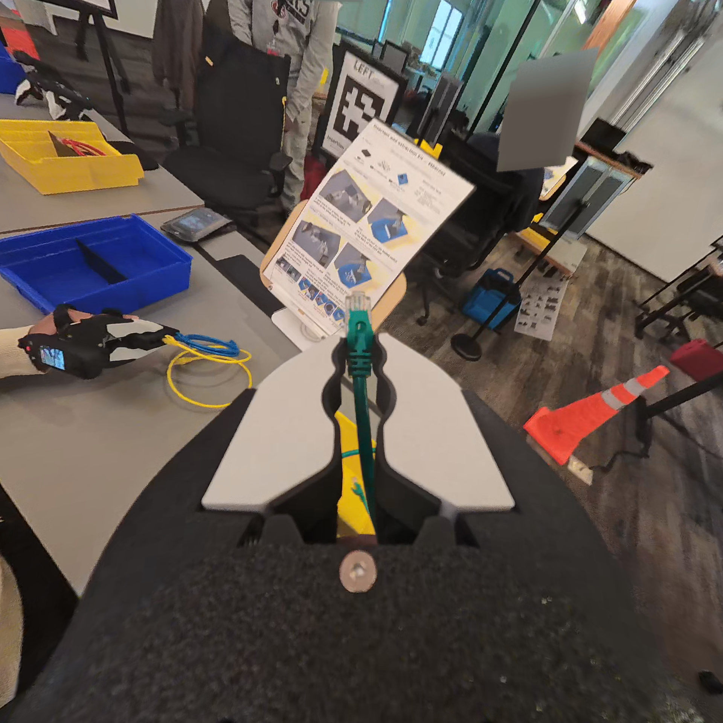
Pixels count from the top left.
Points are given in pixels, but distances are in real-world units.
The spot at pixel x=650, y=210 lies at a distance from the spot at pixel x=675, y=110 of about 4 feet.
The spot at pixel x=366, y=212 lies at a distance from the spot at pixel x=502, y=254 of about 11 feet.
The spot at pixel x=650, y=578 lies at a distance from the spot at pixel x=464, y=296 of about 7 feet.
